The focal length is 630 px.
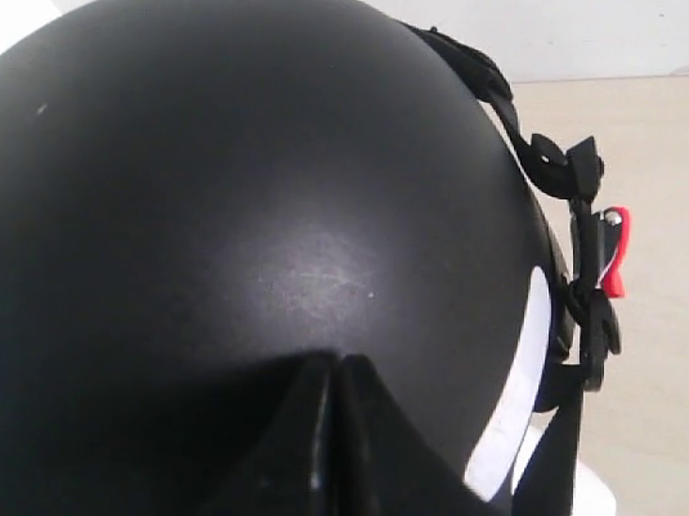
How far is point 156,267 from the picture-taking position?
0.109m

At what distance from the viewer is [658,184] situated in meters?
0.524

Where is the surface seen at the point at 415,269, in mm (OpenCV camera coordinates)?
(14, 2, 129)

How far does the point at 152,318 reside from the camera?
10.7cm

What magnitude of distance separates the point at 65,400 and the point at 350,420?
47mm

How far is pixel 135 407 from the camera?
4.13 inches

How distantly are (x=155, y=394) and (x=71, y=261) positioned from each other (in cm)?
2.7

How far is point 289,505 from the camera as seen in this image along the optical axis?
0.235ft

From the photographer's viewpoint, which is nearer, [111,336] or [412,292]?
[111,336]

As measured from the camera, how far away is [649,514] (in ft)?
1.302

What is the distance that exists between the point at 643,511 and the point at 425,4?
0.471 metres

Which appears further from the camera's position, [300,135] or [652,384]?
[652,384]

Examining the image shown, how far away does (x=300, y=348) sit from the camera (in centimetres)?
11.5

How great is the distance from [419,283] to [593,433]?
363mm

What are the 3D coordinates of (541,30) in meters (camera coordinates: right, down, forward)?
(0.184, -0.214, 0.594)

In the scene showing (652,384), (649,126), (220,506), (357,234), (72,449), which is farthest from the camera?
(649,126)

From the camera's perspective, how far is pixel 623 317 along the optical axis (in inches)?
18.64

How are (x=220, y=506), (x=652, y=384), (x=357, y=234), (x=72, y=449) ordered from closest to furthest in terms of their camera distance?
(x=220, y=506)
(x=72, y=449)
(x=357, y=234)
(x=652, y=384)

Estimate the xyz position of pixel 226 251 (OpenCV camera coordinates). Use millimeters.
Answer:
(-21, -1, 114)

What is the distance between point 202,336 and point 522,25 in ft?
1.884

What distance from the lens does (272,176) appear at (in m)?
0.120

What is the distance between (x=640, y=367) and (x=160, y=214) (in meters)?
0.419
